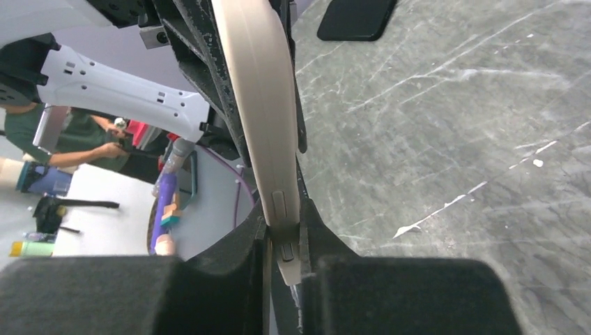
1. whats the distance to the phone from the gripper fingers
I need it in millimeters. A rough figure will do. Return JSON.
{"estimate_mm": 423}
